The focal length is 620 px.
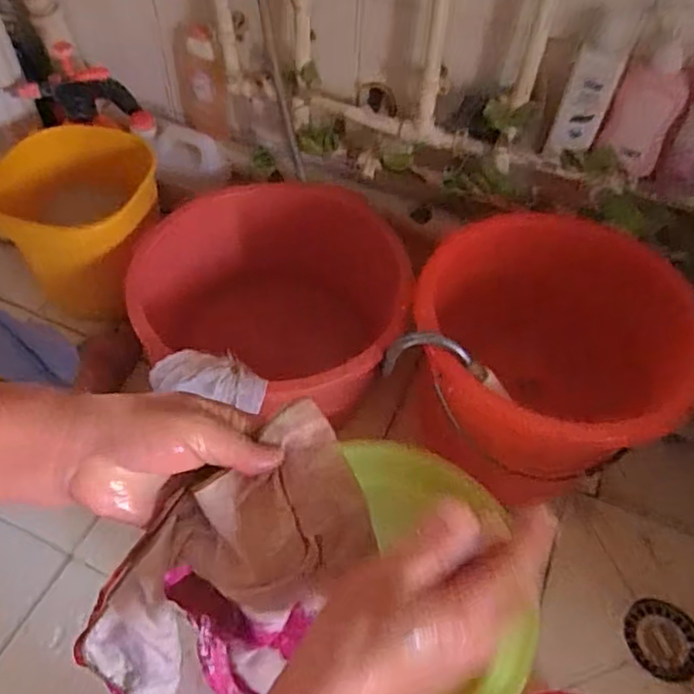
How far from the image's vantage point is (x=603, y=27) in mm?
661

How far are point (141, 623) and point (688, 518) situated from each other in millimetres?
763

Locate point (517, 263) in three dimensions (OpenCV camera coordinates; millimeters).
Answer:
(217, -106, 794)

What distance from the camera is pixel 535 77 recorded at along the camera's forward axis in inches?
29.62

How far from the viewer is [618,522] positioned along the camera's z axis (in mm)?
821

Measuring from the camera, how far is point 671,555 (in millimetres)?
808

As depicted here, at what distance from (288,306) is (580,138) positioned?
1.462ft

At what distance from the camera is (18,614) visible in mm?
720

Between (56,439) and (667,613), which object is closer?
(56,439)

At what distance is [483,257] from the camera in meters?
0.80

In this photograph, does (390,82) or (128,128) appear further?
(128,128)

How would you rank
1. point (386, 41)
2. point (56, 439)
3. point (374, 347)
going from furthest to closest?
point (386, 41)
point (374, 347)
point (56, 439)

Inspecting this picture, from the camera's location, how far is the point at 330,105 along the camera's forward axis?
864 millimetres

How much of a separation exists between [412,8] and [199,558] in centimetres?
69.9

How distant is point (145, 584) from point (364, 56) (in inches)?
29.07

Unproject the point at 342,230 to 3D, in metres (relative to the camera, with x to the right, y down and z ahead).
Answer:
(-0.008, -0.172, 0.915)

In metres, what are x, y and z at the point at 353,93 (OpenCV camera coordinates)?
(0.008, -0.359, 0.882)

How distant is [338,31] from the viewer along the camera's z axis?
832 mm

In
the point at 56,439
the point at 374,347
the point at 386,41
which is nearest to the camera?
the point at 56,439

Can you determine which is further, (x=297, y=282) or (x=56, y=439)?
(x=297, y=282)

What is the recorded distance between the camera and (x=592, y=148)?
75.4 cm

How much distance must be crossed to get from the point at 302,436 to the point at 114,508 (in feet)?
0.34

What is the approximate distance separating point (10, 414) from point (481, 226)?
2.006 ft
